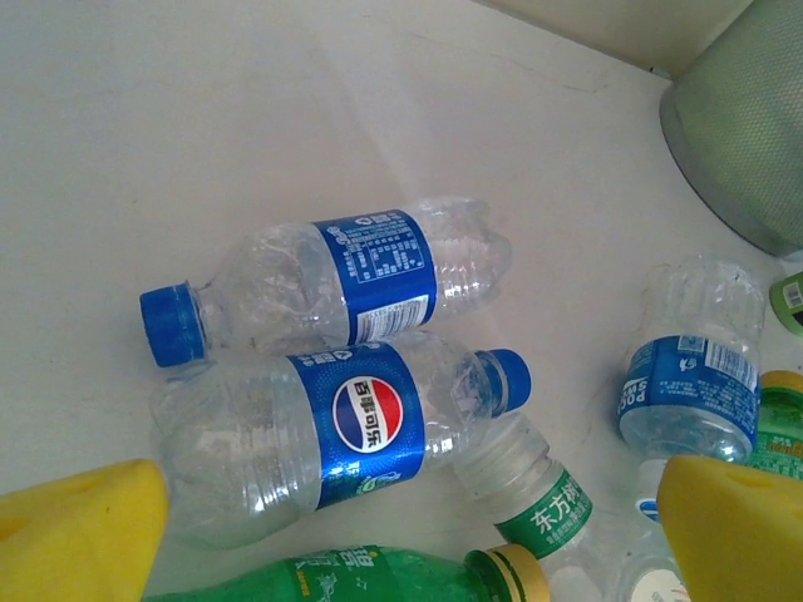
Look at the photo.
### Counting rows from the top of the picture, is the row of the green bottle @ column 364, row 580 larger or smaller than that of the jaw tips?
The row number is larger for the green bottle @ column 364, row 580.

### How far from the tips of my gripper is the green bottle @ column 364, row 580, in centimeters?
It's 8.2 cm.

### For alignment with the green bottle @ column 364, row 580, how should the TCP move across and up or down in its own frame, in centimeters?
Go 1.4 cm to the left and 7.4 cm down.

